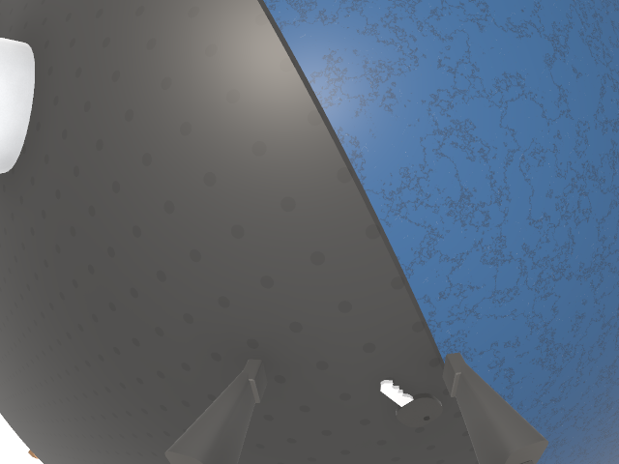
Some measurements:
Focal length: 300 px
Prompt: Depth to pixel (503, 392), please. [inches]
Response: 40.9 inches

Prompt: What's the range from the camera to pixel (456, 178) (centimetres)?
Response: 85.5 centimetres

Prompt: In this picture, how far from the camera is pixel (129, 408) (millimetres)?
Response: 162 millimetres

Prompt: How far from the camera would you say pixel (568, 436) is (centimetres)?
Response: 109.6 centimetres

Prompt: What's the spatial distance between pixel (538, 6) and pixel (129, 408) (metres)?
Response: 1.457 metres

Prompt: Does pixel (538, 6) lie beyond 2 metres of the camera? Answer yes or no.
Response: no

